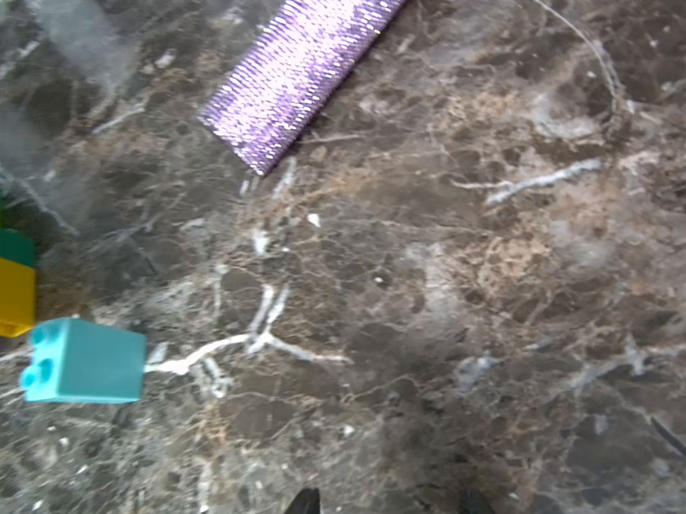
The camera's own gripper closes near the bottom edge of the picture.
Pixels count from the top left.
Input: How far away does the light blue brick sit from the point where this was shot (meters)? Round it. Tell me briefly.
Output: I'd say 0.15 m.
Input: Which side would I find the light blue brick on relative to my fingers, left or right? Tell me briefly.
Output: It's left for the light blue brick.
